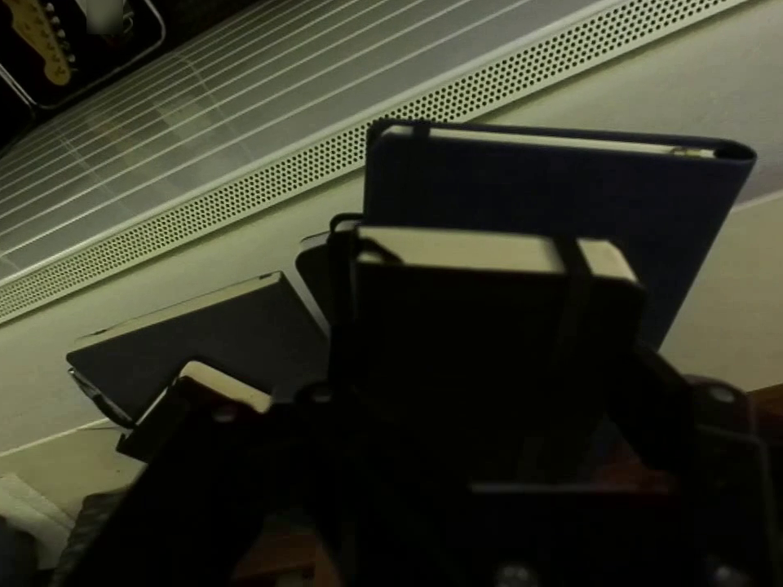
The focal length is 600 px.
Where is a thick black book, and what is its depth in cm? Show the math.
Location: (638, 190)
Edges: (403, 121), (708, 249)
Span in the image = √((708 − 403)² + (249 − 121)²) = 331 px
Actual span ≈ 13.3 cm
Distance from the camera = focal length × actual span ÷ span in the image = 600 × 13.3 ÷ 331 = 24.1 cm
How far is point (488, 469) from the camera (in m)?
0.181
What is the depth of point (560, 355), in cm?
15.8
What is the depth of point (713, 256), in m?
0.293
